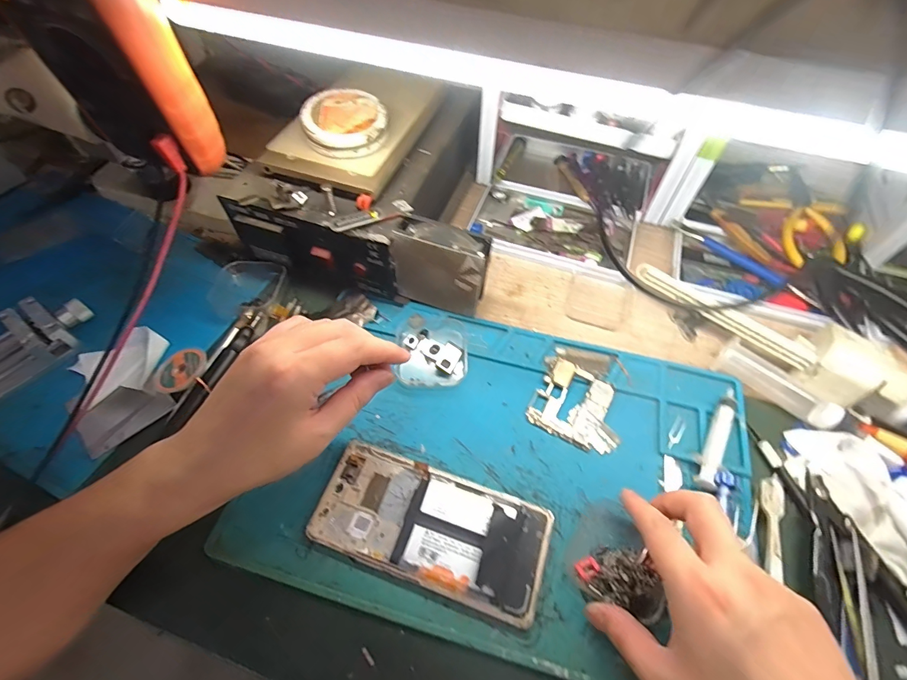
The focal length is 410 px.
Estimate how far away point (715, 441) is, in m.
0.32
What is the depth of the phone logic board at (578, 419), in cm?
34.6
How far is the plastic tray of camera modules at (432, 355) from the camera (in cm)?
37.1
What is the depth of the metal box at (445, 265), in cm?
37.1
